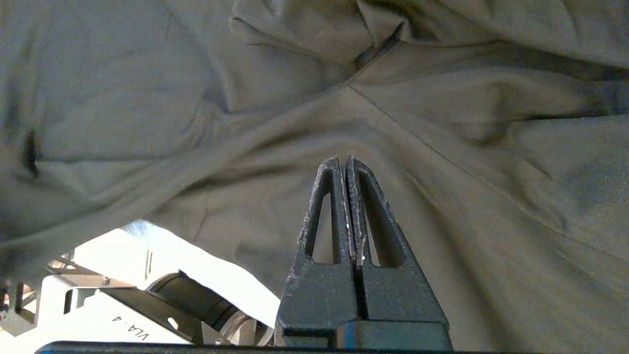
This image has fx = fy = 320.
Could you check if the spot at pixel (x=146, y=323) is closer to the camera than 80 centimeters? (Y/N)

Y

